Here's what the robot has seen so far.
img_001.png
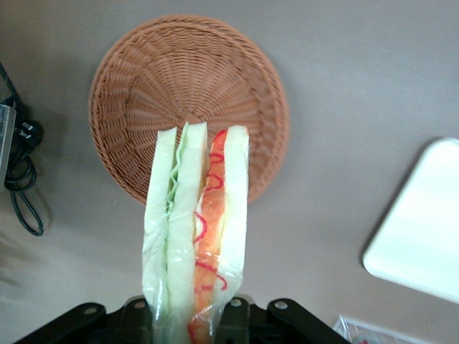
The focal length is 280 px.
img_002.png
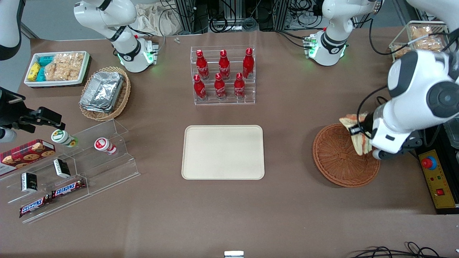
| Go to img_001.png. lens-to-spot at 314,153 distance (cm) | 45.3 |
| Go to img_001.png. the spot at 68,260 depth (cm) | 57.1 |
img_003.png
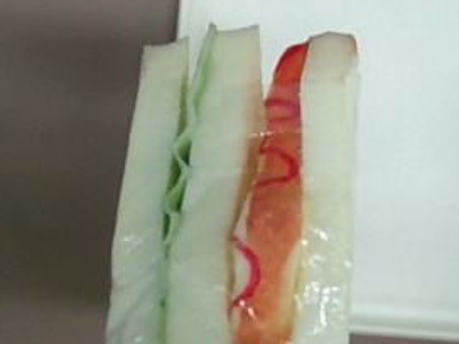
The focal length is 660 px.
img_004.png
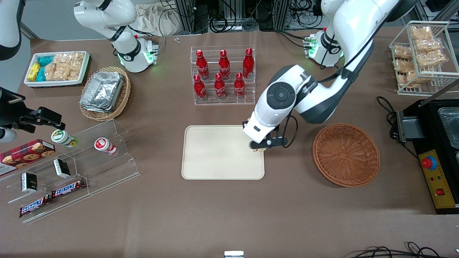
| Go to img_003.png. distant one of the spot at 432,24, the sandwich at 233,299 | spot at 432,24 |
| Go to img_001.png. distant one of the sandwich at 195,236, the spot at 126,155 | spot at 126,155 |
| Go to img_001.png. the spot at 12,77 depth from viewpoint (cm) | 45.5 |
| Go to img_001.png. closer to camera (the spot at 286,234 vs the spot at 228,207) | spot at 228,207 |
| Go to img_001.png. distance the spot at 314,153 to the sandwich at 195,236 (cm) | 37.6 |
